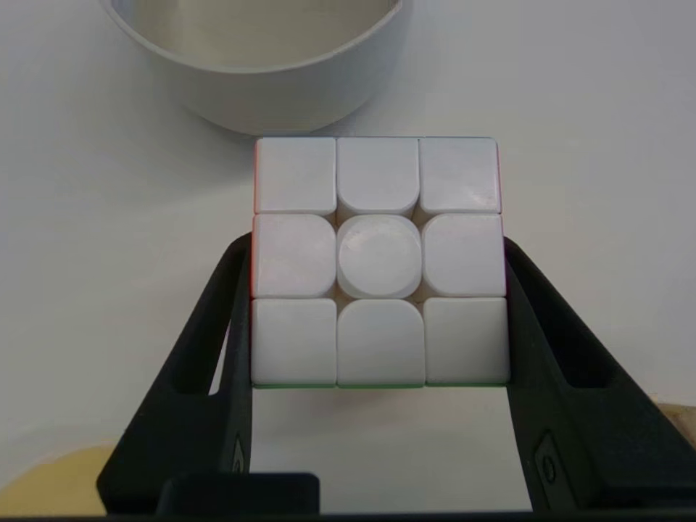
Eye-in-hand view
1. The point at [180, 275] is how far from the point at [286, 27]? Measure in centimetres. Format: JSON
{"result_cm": 12}
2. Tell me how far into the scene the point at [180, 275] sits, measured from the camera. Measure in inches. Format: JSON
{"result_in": 7}
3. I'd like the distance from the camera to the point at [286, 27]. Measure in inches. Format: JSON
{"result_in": 8}
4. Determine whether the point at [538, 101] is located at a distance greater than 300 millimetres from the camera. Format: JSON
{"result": false}
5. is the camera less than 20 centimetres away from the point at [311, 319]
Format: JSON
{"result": true}
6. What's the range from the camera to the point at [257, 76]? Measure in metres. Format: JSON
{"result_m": 0.14}
